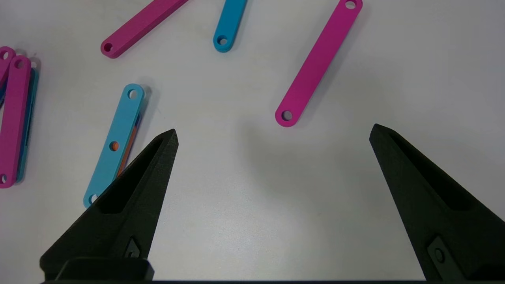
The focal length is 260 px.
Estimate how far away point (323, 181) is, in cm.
21.7
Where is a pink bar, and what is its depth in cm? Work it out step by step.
Position in the image: (333, 34)
Edge pixels: (308, 55), (328, 66)
Size in the image = √((328 - 308)² + (66 - 55)²) = 23 px
Actual size ≈ 2.0 cm
Depth = focal length · actual size / size in the image = 260 · 2.0 / 23 = 22.6 cm
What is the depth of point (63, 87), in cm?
25.5
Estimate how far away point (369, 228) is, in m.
0.208
